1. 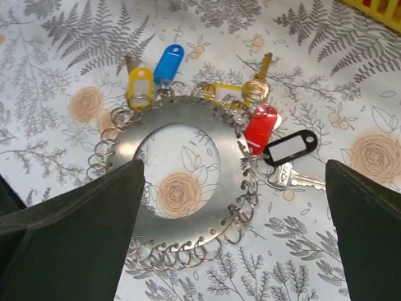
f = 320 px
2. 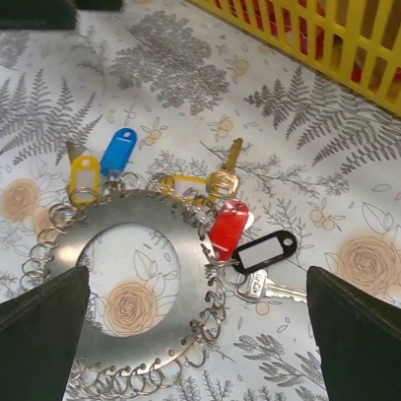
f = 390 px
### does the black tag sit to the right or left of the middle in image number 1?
right

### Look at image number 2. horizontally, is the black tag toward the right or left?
right

